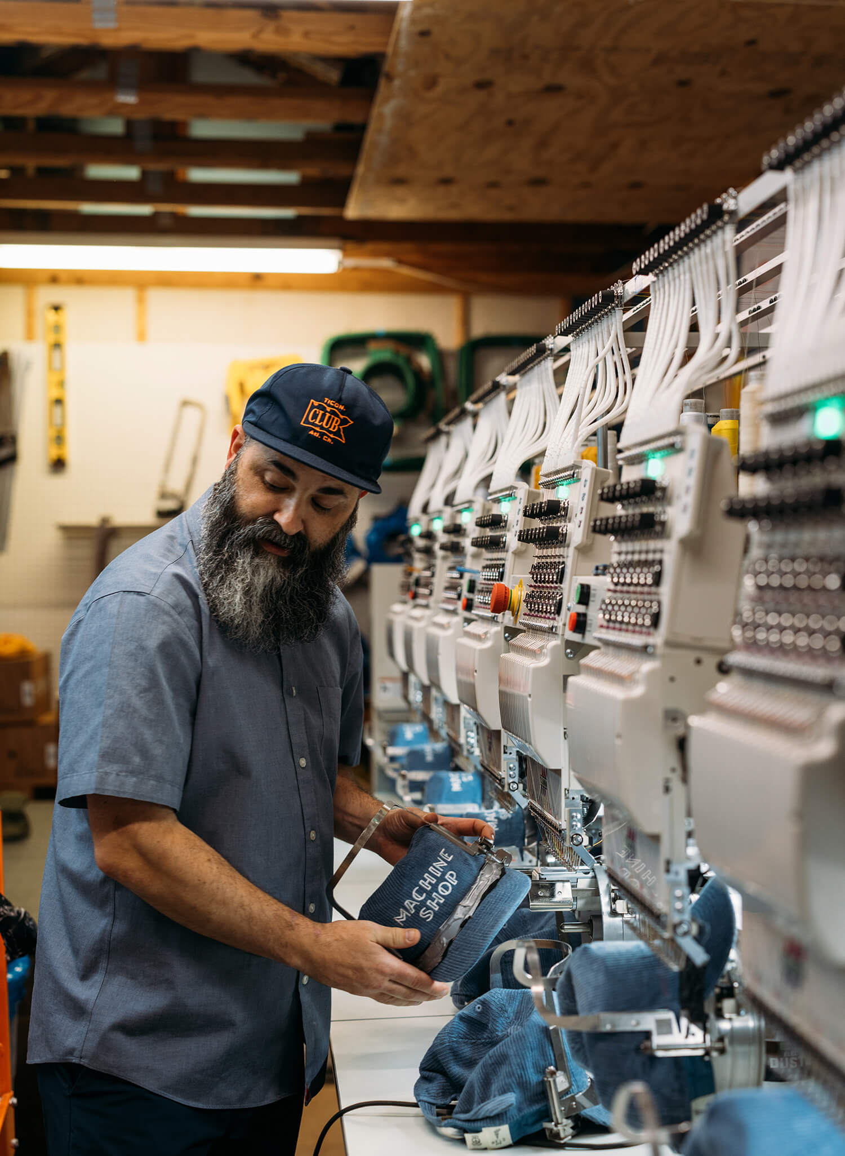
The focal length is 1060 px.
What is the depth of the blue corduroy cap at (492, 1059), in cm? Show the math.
Endpoints: (491, 989), (491, 1146)
Physical span: about 30.3 cm
Span in pixels = 1146 - 989 = 157 px
Depth = focal length * physical span / span in pixels = 1060 * 30.3 / 157 = 204.6 cm
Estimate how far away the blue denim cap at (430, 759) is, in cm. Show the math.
Endpoints: (401, 760), (451, 760)
Physical span: about 20.3 cm
Span in pixels = 451 - 401 = 50 px
Depth = focal length * physical span / span in pixels = 1060 * 20.3 / 50 = 430.4 cm
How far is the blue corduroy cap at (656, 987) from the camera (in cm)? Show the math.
Endpoints: (711, 879), (709, 1092)
Physical span: about 31.3 cm
Span in pixels = sqrt((711 - 709)^2 + (1092 - 879)^2) = 213 px
Depth = focal length * physical span / span in pixels = 1060 * 31.3 / 213 = 155.8 cm
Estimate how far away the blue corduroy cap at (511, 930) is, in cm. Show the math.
Endpoints: (543, 911), (460, 1009)
Physical span: about 30.2 cm
Span in pixels = sqrt((543 - 460)^2 + (1009 - 911)^2) = 128 px
Depth = focal length * physical span / span in pixels = 1060 * 30.2 / 128 = 250.1 cm
